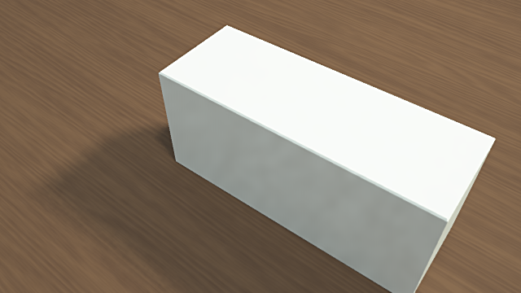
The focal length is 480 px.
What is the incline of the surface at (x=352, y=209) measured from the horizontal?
90 deg
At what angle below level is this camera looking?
46 deg
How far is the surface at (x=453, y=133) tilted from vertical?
90 deg
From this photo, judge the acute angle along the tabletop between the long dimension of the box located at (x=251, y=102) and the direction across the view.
37 deg
